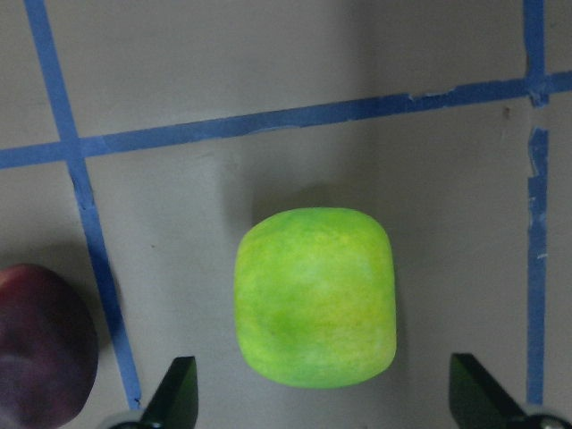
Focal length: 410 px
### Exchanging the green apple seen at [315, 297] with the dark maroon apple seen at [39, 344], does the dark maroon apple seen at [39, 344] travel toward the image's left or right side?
Right

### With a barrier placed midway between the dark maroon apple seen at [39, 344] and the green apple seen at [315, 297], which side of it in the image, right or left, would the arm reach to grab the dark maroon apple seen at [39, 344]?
Left

